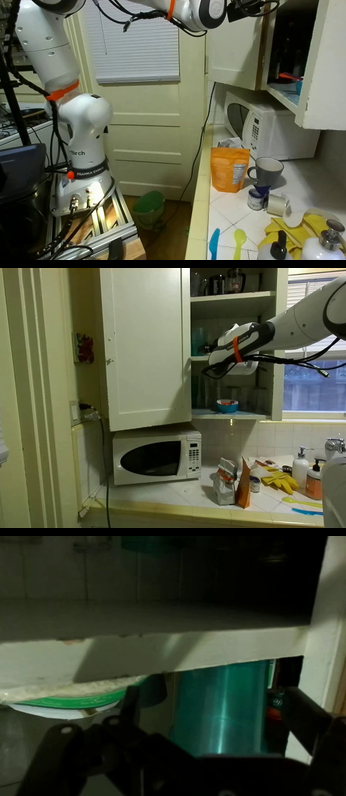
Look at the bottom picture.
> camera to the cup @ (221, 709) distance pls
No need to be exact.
Approximately 20cm
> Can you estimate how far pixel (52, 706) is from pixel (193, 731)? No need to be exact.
Approximately 11cm
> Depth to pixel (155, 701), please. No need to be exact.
Approximately 33cm
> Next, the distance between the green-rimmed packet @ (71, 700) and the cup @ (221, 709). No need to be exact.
Approximately 11cm
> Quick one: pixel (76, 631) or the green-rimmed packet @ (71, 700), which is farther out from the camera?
The green-rimmed packet @ (71, 700)
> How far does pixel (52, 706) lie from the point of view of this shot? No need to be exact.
Approximately 18cm
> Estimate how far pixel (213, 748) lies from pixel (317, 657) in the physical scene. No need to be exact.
Approximately 10cm
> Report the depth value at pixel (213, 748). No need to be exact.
Approximately 20cm
